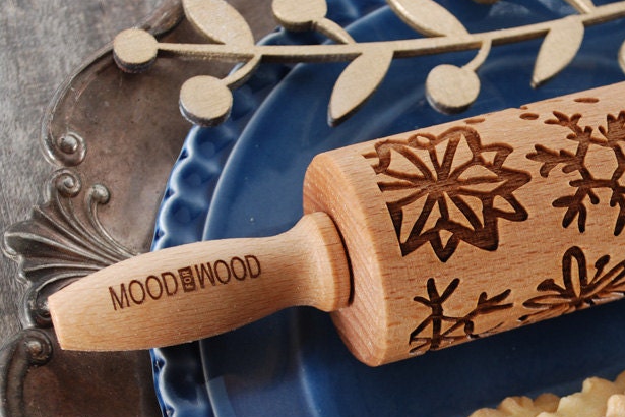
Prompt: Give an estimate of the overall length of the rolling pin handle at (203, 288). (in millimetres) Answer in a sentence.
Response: The overall length of the rolling pin handle at (203, 288) works out to 75 millimetres.

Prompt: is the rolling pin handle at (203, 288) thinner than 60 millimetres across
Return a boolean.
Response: True

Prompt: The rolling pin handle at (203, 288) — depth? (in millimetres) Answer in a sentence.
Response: From the look of it, the rolling pin handle at (203, 288) is 366 millimetres from the camera.

